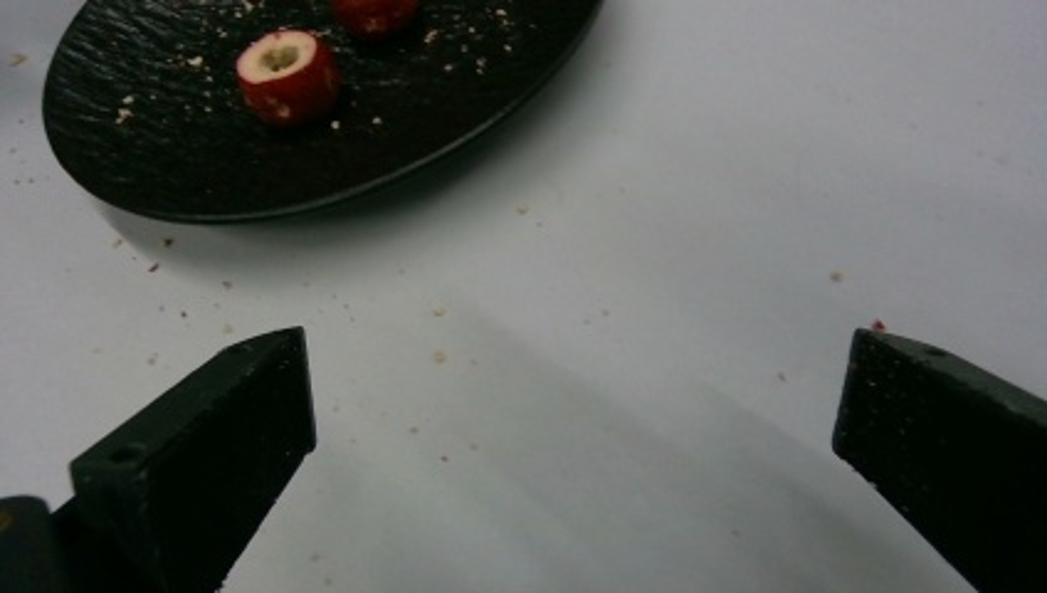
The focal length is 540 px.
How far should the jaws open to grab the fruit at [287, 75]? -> It's about 3.0 centimetres across.
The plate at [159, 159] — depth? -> About 17.2 centimetres from the camera.
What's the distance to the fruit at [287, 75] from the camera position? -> Depth: 16.1 centimetres.
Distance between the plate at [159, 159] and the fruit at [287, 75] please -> Around 5.3 centimetres.
